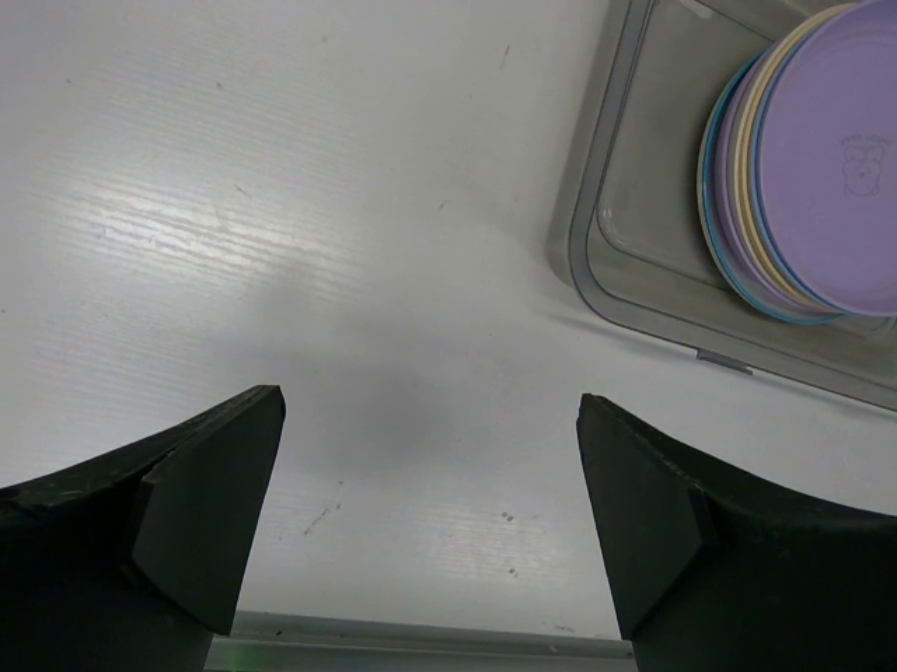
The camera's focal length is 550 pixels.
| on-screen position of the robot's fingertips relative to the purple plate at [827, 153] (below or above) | below |
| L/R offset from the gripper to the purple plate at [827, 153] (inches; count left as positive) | -10.0 |
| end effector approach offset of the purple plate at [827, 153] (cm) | 24.3 |
